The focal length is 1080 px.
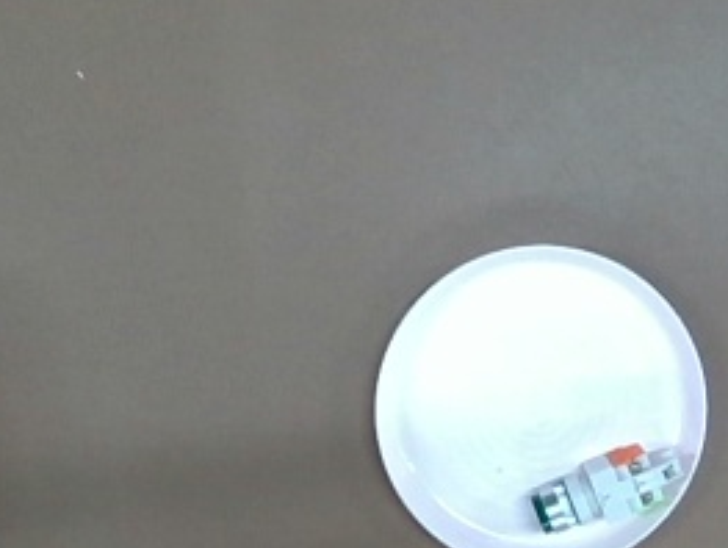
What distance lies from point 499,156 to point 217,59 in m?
0.167

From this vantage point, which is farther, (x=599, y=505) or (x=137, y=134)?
(x=137, y=134)

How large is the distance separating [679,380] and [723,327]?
1.56 inches

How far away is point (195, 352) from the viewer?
624 mm

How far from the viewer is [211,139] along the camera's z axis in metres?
0.621

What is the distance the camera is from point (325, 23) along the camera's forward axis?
2.013 ft

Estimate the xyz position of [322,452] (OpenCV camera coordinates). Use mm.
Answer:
(-23, 104, 616)

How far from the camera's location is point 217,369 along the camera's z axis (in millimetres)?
622

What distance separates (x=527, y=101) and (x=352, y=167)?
10.4cm

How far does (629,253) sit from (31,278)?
0.341 metres

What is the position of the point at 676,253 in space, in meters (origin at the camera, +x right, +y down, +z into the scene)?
(0.176, -0.012, 0.593)

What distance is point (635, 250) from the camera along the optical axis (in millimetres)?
596

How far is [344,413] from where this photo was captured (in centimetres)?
61.5

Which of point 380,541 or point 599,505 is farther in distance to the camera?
point 380,541

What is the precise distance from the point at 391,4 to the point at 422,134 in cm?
7.3

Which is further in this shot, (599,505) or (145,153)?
(145,153)

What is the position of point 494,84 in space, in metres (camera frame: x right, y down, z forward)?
(0.073, -0.104, 0.604)

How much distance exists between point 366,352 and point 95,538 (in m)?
0.194

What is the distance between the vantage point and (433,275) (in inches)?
23.97

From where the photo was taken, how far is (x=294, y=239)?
0.617m

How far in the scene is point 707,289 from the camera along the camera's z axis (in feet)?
1.941
